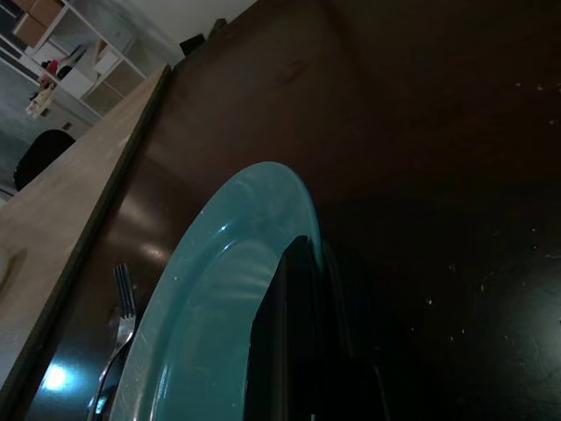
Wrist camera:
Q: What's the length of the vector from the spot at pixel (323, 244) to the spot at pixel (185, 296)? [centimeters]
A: 15.5 centimetres
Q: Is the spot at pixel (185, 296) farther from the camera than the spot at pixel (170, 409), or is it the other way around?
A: the spot at pixel (185, 296)
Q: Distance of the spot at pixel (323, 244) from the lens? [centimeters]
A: 9.5 centimetres
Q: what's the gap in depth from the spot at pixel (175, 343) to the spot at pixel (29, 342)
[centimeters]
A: 20.3 centimetres
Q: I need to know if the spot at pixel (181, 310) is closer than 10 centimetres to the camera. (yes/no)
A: no
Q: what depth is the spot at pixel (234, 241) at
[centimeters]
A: 20.7 centimetres
